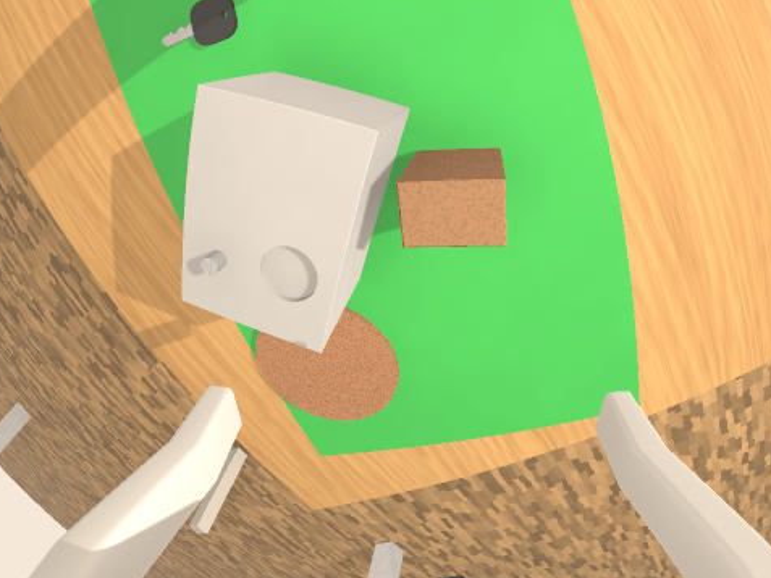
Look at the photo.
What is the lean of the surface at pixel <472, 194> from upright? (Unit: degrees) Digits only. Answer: 90
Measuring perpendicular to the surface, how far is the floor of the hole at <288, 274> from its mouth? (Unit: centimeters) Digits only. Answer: 0.3
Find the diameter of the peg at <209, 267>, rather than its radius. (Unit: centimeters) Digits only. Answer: 0.8
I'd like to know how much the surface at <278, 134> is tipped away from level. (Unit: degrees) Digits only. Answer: 0
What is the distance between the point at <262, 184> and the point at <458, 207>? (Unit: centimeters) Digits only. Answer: 7.6
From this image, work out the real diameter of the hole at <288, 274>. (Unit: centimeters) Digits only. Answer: 2.6
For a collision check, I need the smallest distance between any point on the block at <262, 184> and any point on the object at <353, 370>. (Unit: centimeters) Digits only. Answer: 2.2
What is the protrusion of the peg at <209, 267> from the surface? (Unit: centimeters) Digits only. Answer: 0.8
